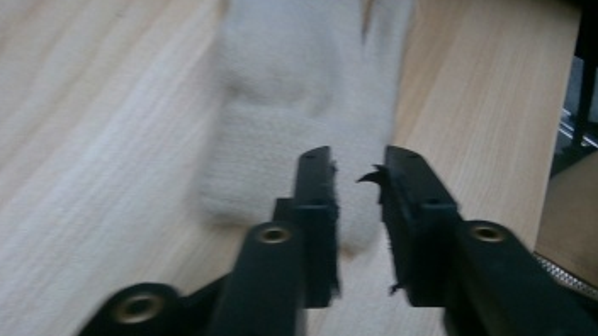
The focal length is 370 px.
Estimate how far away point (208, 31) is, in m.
0.183
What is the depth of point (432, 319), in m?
0.156
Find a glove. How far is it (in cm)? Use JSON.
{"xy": [296, 65], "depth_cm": 17.2}
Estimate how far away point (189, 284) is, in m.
0.137
